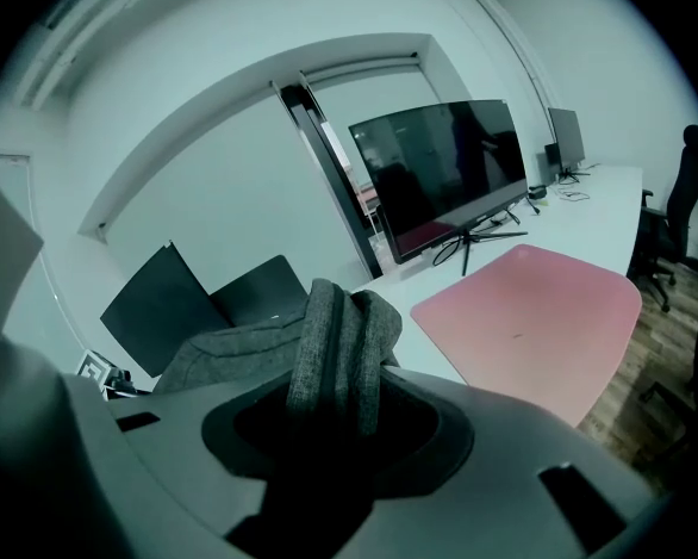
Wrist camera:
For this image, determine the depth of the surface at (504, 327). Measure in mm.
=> approximately 271 mm
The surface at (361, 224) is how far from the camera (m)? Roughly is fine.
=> approximately 0.90 m
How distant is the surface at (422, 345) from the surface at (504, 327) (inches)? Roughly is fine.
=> approximately 6 in
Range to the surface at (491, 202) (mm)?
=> approximately 466 mm
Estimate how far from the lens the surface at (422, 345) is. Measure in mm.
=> approximately 336 mm
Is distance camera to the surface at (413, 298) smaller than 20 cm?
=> no
